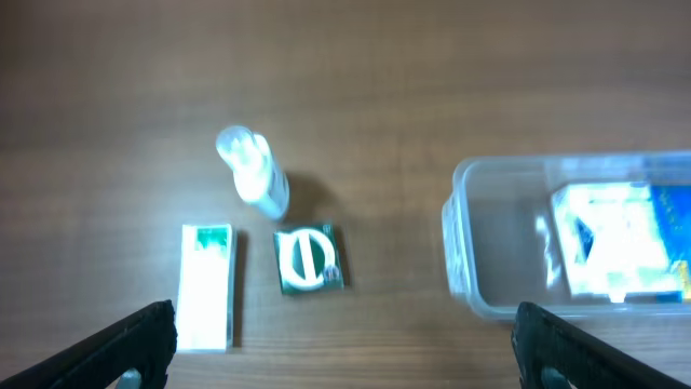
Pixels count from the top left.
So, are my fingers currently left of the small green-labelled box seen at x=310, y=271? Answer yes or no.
no
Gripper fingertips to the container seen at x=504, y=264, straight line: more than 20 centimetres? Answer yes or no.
yes
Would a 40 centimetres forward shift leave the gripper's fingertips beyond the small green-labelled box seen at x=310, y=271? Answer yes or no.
yes
